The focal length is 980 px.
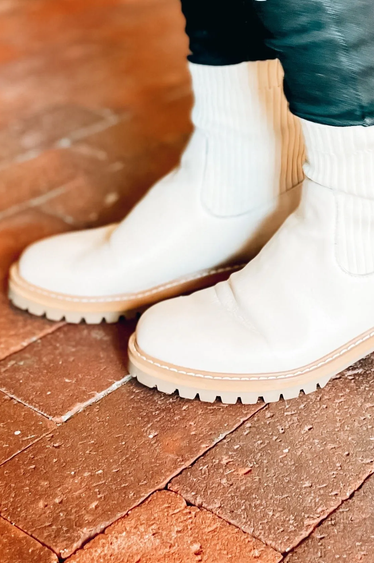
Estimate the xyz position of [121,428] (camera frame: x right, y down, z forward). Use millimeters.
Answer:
(-64, 146, 998)

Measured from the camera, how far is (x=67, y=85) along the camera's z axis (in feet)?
6.54

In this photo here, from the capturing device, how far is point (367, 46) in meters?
0.83

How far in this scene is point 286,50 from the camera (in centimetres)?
85

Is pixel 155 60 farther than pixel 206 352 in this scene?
Yes

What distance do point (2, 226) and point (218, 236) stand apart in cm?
43

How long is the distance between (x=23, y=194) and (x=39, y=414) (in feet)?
1.93

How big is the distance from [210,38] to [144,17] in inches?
55.6

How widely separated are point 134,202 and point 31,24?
3.72 feet

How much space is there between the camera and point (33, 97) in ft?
6.40

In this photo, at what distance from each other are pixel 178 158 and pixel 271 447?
76 centimetres

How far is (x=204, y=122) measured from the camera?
1097mm

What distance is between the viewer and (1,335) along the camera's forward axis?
3.84ft

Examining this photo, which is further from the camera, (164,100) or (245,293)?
(164,100)

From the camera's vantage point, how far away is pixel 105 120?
1797mm

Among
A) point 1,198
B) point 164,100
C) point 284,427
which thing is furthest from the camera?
point 164,100

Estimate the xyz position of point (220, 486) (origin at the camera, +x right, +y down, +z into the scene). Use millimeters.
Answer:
(31, 187, 908)

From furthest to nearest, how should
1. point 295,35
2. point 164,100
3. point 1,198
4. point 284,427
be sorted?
1. point 164,100
2. point 1,198
3. point 284,427
4. point 295,35

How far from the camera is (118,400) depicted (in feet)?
3.41

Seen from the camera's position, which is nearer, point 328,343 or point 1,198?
point 328,343

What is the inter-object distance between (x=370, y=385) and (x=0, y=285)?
0.52 m

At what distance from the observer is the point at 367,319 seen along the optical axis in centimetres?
100

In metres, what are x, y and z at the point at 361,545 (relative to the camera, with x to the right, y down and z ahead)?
(0.15, 0.22, 0.83)
